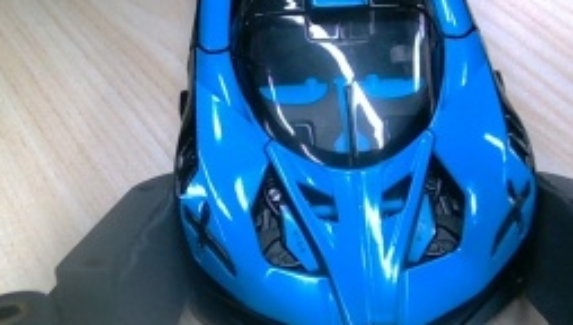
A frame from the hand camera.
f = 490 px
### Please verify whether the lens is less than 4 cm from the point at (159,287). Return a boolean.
False

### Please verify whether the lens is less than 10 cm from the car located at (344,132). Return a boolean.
True

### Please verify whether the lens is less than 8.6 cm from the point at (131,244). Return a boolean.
True

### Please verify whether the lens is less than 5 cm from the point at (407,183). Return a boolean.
False

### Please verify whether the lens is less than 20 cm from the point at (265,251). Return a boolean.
True

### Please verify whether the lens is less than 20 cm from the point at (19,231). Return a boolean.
True

